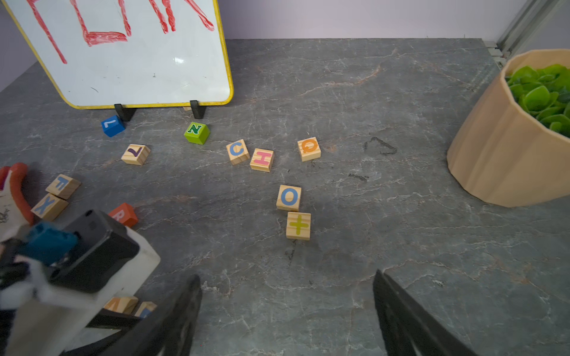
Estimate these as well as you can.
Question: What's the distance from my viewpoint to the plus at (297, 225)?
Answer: 252 millimetres

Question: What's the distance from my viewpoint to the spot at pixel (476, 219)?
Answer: 253 millimetres

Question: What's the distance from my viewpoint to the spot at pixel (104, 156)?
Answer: 355 millimetres

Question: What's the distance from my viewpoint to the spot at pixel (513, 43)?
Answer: 425 millimetres

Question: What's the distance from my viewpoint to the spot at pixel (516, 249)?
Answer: 234 millimetres

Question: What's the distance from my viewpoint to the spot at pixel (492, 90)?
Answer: 207 millimetres

